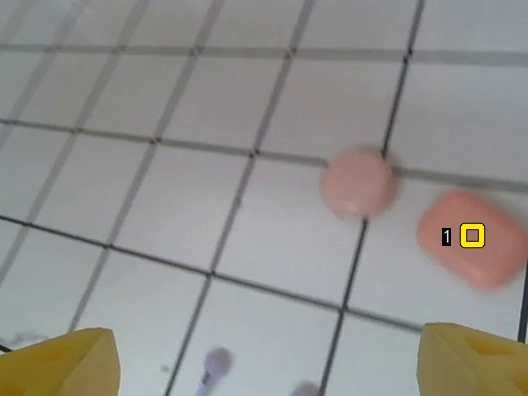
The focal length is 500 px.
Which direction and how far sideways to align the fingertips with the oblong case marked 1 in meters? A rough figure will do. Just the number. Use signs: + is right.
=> 0.12
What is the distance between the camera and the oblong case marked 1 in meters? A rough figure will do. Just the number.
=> 0.28
